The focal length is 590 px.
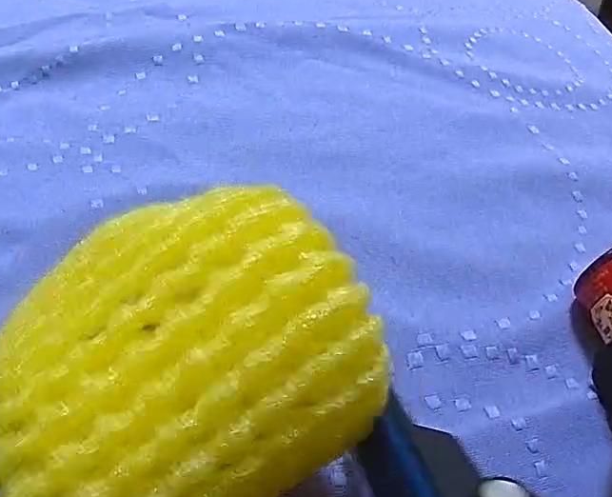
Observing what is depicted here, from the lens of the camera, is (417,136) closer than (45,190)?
No

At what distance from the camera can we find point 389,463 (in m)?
0.092

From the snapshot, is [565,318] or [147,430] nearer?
[147,430]

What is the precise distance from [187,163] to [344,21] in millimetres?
111

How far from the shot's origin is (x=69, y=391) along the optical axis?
0.260 ft

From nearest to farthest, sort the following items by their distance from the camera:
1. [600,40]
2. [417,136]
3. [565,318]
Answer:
[565,318] < [417,136] < [600,40]

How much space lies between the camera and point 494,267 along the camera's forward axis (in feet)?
0.540

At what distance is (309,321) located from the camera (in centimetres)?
8.6

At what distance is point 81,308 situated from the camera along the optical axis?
8.7 centimetres

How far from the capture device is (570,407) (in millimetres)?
138

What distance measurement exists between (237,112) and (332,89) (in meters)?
0.038

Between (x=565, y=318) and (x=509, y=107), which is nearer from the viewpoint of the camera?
(x=565, y=318)

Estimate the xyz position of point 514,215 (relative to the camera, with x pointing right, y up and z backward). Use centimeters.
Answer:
(6.7, 1.0, -17.9)

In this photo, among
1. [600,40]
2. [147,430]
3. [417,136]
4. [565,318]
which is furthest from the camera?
[600,40]

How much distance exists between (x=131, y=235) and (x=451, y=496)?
66mm

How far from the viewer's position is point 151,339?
0.270 ft

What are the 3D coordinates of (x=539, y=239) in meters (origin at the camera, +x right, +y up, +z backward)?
(0.074, 0.002, -0.173)

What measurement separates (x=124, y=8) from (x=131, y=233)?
7.09 inches

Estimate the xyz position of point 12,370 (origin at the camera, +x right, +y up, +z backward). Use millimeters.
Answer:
(-45, -20, -82)

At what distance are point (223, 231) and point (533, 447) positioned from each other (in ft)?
0.312

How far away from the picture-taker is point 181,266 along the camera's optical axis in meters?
0.088

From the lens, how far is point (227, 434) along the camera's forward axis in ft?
0.262

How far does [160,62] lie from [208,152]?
0.054 m
